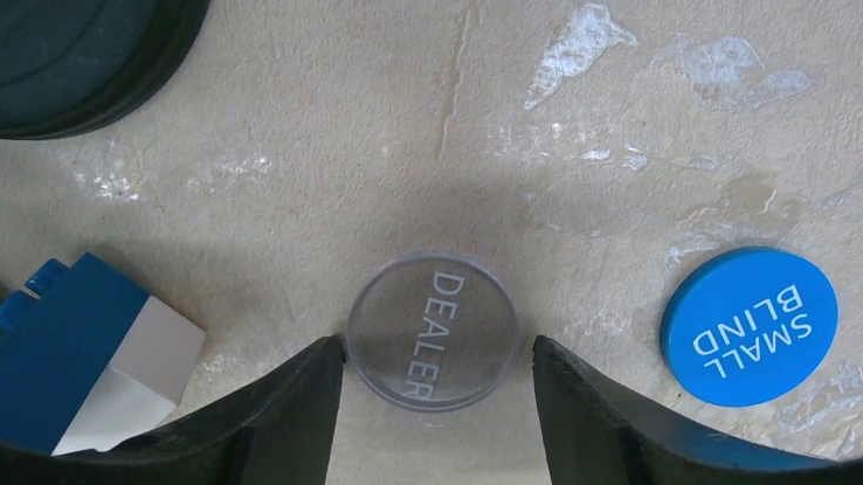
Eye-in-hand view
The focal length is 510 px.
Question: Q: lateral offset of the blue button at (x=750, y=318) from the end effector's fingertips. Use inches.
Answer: 3.6 in right.

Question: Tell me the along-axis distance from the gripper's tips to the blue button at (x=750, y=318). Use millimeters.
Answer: About 10 mm along the axis.

